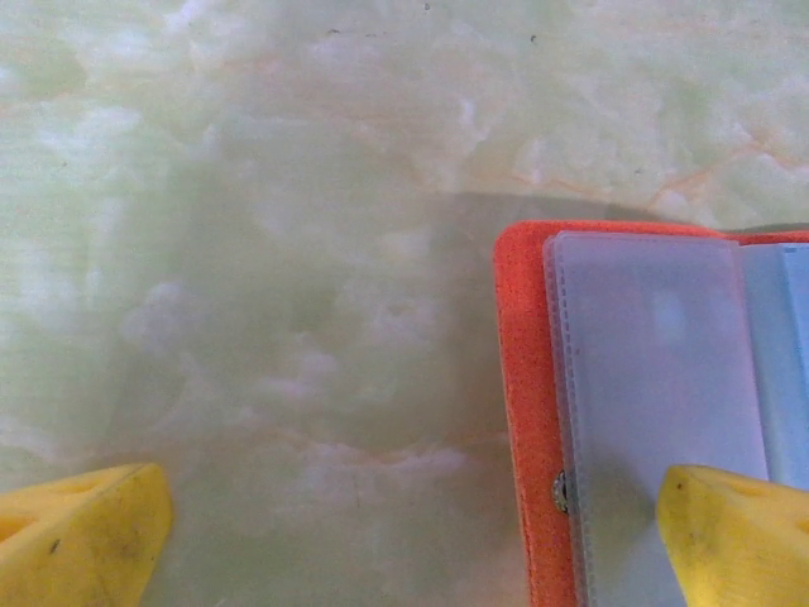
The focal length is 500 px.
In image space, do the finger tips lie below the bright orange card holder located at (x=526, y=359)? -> yes
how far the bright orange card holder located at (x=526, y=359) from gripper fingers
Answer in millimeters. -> 30 mm
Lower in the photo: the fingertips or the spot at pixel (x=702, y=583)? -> the spot at pixel (x=702, y=583)
